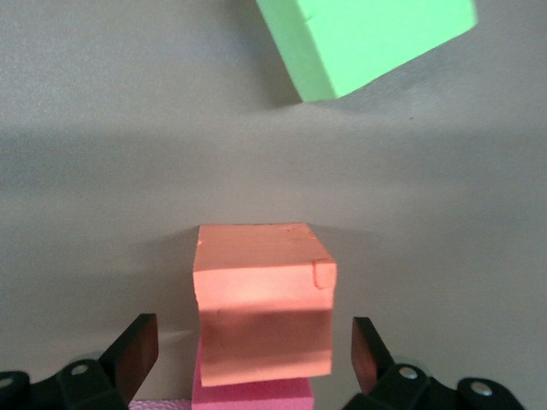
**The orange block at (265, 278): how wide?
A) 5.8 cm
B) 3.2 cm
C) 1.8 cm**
A

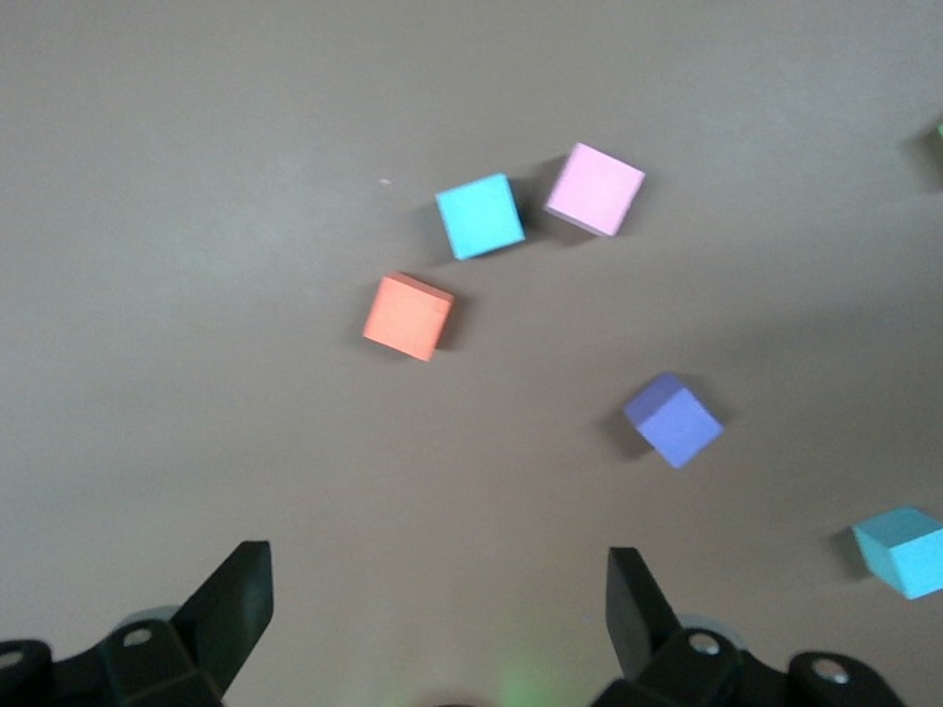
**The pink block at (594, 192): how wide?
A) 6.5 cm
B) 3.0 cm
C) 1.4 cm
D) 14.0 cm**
A

